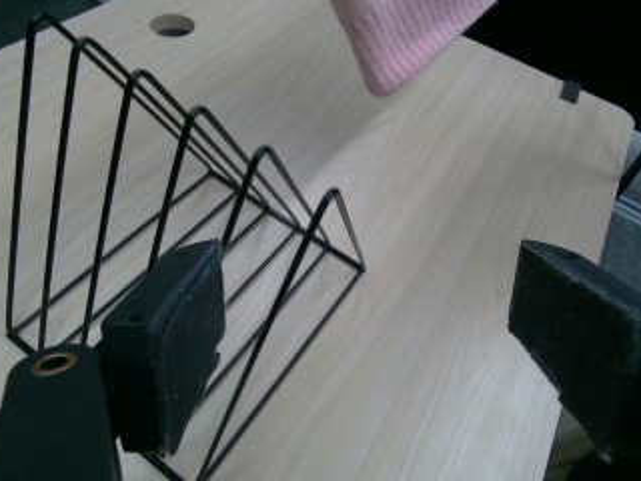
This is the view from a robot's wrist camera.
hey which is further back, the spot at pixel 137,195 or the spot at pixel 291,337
The spot at pixel 137,195 lies farther out.
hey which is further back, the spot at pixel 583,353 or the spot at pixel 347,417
The spot at pixel 347,417 lies farther out.
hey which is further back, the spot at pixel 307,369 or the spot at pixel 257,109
The spot at pixel 257,109 lies farther out.
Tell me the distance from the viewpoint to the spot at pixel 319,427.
Around 27.9 centimeters.
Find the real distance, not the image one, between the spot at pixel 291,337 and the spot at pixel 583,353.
24.9 centimeters or so.
